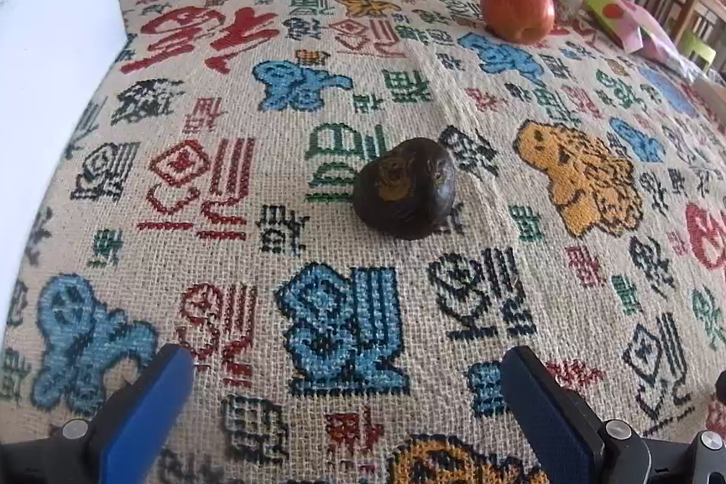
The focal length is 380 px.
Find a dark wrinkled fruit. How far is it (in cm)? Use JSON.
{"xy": [403, 192], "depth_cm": 14.1}
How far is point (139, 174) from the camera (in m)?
0.164
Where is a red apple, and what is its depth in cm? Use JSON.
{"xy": [517, 5], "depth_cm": 25.1}
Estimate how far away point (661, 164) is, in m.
0.201
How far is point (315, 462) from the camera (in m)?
0.104
